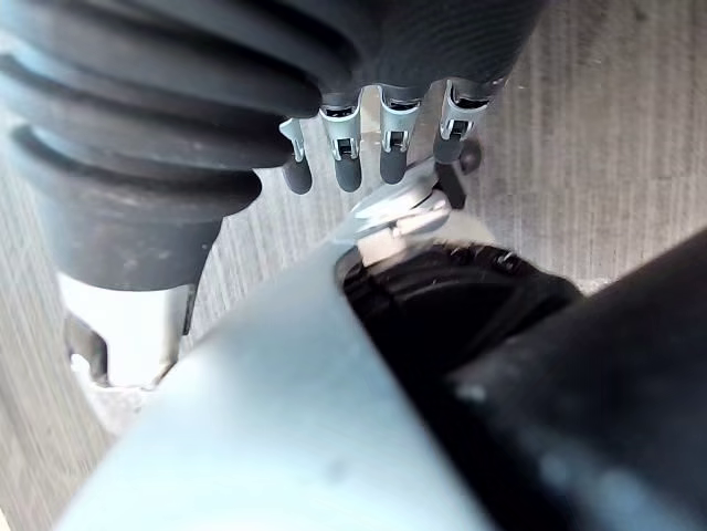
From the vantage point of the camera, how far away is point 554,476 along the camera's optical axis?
0.215ft

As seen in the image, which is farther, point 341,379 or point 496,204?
point 496,204

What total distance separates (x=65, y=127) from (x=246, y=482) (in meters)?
0.10

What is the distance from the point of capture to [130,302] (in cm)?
14.3

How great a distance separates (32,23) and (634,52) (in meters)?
0.68

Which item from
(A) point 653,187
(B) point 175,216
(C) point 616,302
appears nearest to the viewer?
(C) point 616,302

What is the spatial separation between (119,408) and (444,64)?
0.693 ft

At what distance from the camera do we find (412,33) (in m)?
0.09

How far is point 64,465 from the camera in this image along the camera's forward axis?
0.93 metres

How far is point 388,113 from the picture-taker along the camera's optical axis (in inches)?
7.25

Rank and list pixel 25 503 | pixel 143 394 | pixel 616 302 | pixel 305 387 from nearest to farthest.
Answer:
pixel 616 302
pixel 305 387
pixel 143 394
pixel 25 503

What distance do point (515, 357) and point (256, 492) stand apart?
0.07 meters

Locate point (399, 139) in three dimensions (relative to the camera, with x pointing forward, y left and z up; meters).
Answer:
(0.216, -0.035, 0.090)

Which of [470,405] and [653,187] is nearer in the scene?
[470,405]

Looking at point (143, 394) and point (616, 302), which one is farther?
point (143, 394)

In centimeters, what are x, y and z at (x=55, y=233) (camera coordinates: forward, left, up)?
(11.5, 9.9, 1.6)

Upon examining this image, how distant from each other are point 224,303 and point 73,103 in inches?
28.11

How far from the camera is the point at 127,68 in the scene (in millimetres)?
75

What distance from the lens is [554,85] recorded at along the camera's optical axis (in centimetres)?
50.5

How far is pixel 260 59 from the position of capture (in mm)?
72

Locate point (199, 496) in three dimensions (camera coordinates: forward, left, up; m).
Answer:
(0.089, 0.039, -0.058)

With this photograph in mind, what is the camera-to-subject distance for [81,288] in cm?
13.4

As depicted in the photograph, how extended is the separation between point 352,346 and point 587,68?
2.058 feet
